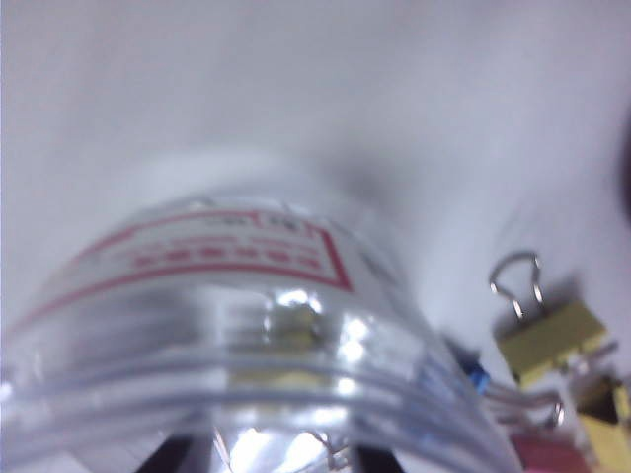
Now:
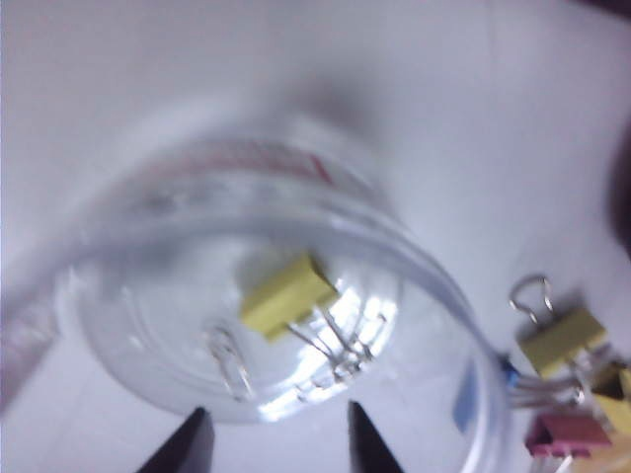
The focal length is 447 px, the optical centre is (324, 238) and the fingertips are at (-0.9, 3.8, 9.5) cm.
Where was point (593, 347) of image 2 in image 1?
[589, 349]
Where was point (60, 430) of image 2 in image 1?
out of view
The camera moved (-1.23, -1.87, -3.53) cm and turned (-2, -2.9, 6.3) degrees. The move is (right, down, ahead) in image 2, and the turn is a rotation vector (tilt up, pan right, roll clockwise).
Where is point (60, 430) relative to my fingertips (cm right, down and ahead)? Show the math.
Match in image 1: out of view, so can't triangulate
Estimated depth ≈ 14.3 cm
Right of the camera = (x − centre x) × depth / focal length = (60 − 324) × 14.3 / 447 = -8.4 cm
Down from the camera = (y − centre y) × depth / focal length = (430 − 238) × 14.3 / 447 = 6.1 cm
Offset = (right, down, depth) − fingertips = (-8.4, 6.1, 14.3) − (-0.9, 3.8, 9.5) = (-7.5, 2.3, 4.8) cm
Would closing now pinch that exact spot? no
